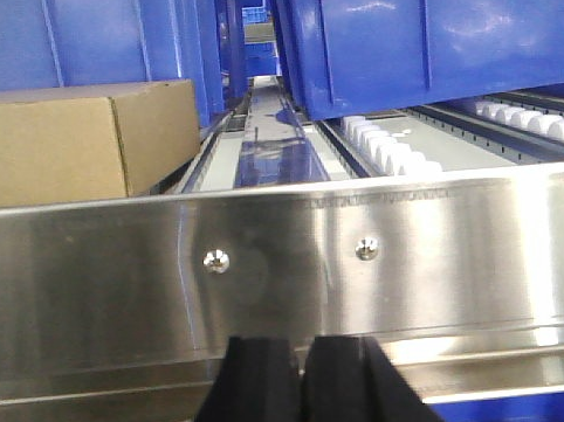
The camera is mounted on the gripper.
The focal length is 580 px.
What is the distance between the camera and the shelf at (391,260)?
A. 77 cm
B. 144 cm
C. 22 cm
D. 41 cm
Answer: C.
What's the range from the camera to the point at (259,304)?
A. 12 cm
B. 22 cm
Answer: B.
Which sits in front relative to the camera, the point at (535,129) or the point at (382,60)?
A. the point at (382,60)
B. the point at (535,129)
Answer: B.
How far back from the lens is the point at (466,234)?
A. 22 cm
B. 44 cm
Answer: A.
